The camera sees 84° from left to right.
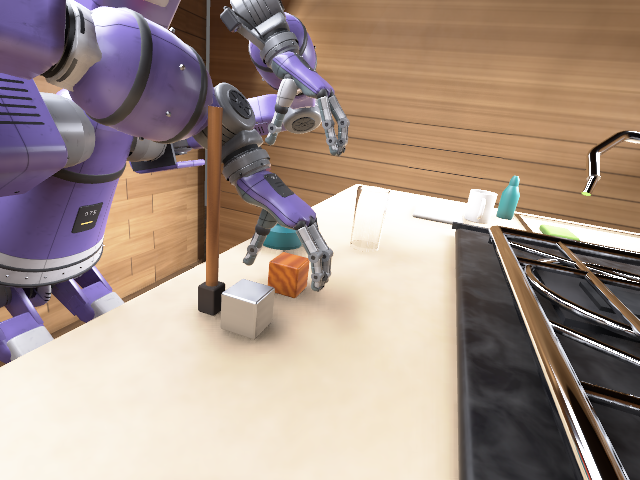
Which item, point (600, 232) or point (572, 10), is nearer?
point (600, 232)

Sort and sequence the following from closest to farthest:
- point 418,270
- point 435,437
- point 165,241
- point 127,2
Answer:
1. point 435,437
2. point 127,2
3. point 418,270
4. point 165,241

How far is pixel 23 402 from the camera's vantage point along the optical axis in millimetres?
301

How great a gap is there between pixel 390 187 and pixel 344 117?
158.2cm

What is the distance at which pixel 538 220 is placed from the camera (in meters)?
1.278

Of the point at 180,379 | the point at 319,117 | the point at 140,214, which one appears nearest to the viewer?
the point at 180,379

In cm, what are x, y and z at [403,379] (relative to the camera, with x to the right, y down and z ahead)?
(9.1, 15.2, 38.5)

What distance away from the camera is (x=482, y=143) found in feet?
6.122

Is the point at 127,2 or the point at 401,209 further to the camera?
the point at 401,209

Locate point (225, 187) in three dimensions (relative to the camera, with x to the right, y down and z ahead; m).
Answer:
(-0.663, -0.368, 2.482)

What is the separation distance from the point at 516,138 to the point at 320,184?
110.2cm

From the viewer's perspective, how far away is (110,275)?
202.7 centimetres

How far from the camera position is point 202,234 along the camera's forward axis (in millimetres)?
2761

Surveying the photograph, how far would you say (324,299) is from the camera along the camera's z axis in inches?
21.04

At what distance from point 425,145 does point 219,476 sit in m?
1.955

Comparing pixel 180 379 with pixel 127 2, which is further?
pixel 127 2

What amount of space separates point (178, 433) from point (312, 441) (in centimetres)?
11.1

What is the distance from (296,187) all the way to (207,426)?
2.059 meters

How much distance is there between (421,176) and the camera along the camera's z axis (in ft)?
6.612

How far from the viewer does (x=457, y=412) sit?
0.349 m

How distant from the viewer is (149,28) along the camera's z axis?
12.88 inches

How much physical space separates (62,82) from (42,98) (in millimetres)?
260

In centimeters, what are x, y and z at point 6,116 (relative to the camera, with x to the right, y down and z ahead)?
(-40.1, -15.8, 45.2)
